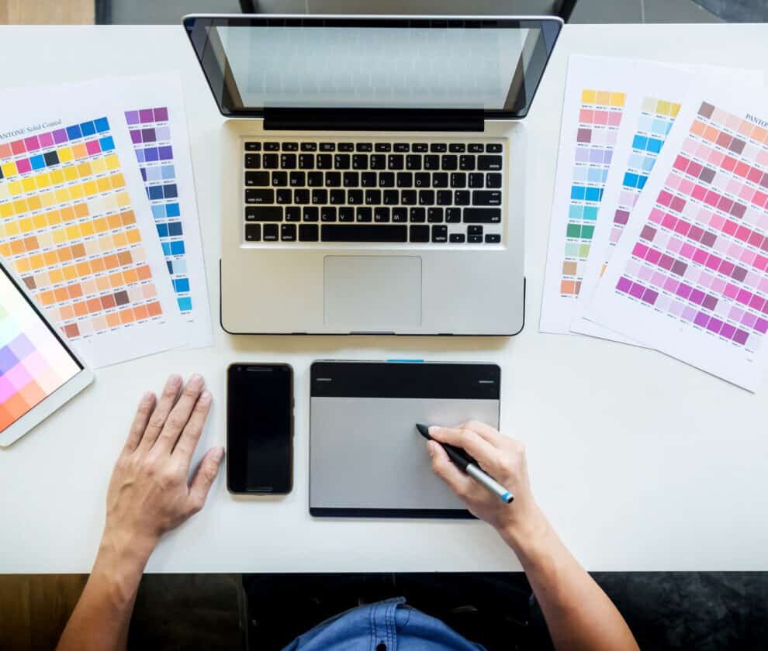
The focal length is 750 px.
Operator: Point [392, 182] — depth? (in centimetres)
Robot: 79.2cm.
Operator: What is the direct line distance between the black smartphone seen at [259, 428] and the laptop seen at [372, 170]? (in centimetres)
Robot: 30.2cm.
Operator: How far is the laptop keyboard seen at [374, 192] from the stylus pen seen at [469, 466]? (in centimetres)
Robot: 30.2cm.
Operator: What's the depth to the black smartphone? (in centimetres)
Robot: 81.2cm.
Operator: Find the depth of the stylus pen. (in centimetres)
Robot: 76.0cm.
